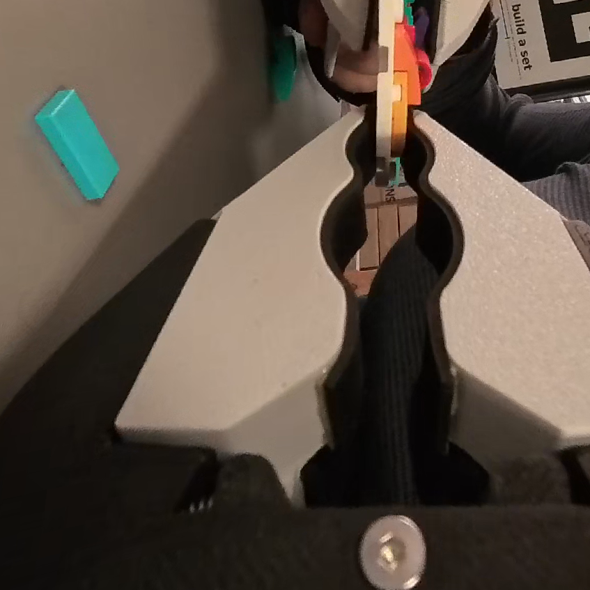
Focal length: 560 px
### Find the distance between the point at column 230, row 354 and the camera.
around 79 mm

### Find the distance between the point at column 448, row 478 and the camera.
around 198 mm

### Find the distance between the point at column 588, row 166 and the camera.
around 325 mm

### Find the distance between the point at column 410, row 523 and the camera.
around 57 mm

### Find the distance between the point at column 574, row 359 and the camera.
around 70 mm

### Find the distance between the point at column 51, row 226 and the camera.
around 91 mm

